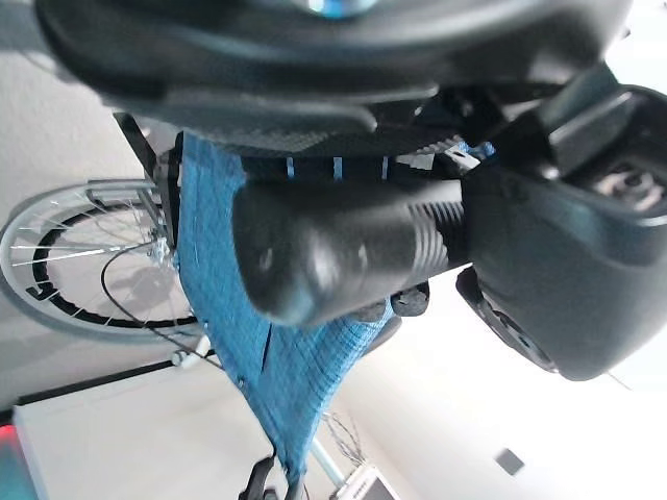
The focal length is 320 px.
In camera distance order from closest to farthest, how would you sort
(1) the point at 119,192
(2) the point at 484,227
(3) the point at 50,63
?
(2) the point at 484,227 → (3) the point at 50,63 → (1) the point at 119,192

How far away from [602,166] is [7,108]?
897 mm

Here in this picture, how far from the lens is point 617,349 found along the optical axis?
0.069m

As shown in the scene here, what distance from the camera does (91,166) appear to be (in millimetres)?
720

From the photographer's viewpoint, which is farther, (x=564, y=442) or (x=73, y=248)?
(x=564, y=442)

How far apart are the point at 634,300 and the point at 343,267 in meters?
0.058

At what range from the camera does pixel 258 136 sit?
64 millimetres

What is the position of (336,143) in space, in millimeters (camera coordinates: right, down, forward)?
(-3, -26, 69)

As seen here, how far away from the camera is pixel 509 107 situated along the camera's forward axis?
6.1 cm

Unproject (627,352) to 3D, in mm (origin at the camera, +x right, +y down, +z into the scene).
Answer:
(64, 21, 72)

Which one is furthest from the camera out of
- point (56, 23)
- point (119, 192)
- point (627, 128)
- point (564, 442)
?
point (564, 442)

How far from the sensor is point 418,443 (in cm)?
152.5

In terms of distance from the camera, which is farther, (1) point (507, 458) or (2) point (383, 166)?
(1) point (507, 458)

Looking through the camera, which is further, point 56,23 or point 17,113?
point 17,113

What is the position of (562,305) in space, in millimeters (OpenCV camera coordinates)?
(47, 10, 69)

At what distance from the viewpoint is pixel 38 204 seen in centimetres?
69.3

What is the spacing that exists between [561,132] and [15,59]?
86.1cm

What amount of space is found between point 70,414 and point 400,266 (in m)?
1.472

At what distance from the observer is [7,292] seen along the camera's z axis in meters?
0.747

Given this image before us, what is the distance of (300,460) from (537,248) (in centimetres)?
22.3

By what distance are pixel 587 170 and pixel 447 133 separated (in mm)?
29

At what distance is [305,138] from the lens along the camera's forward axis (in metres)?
0.065

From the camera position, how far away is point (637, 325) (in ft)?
0.214
